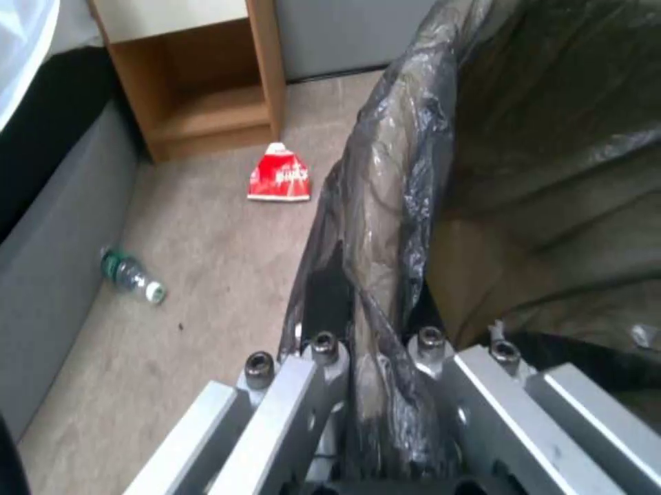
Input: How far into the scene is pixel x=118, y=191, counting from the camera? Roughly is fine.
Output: About 33 in.
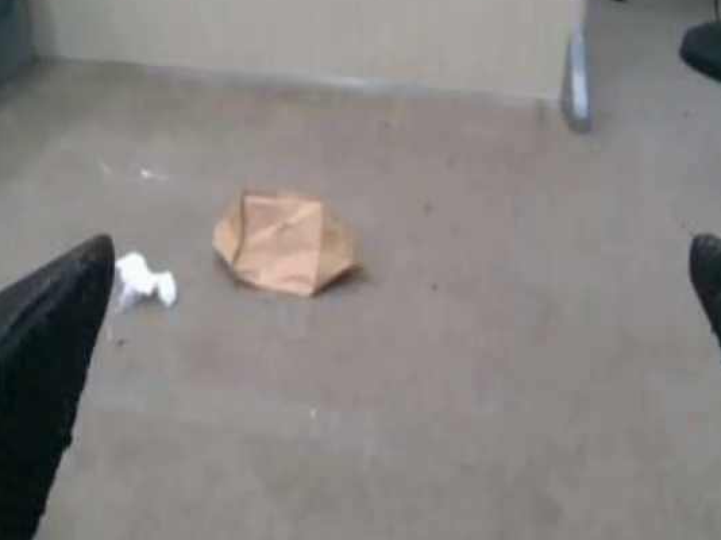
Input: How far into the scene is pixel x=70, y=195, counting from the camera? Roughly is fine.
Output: About 41 in.
